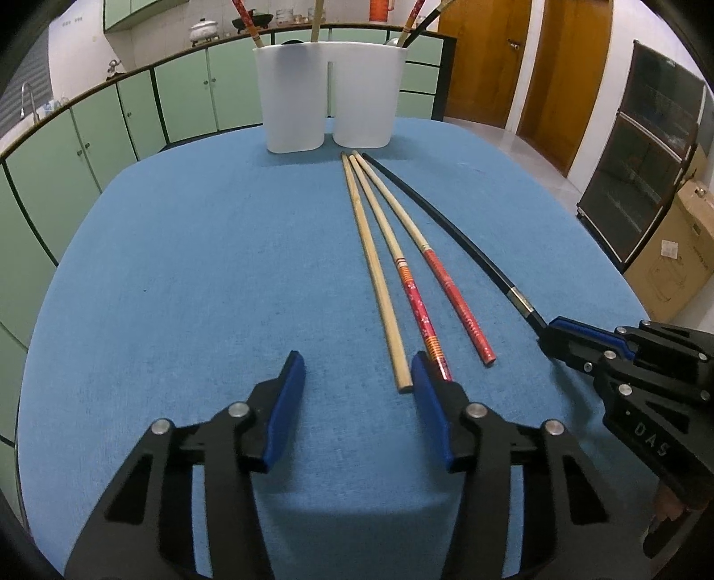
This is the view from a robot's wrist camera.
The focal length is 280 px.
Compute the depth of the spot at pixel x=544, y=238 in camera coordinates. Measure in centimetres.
Its depth is about 19.7 centimeters.

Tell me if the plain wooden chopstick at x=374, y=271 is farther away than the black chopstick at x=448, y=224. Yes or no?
no

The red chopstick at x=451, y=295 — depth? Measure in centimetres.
It's about 14.8 centimeters away.

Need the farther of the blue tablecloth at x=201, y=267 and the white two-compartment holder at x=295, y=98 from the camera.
The white two-compartment holder is the more distant one.

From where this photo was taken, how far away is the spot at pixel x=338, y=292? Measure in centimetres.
Maybe 15.0 centimeters.

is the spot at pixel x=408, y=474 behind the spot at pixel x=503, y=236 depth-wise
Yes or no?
no

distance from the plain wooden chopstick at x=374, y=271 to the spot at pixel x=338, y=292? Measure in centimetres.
It comes to 2.4 centimeters.

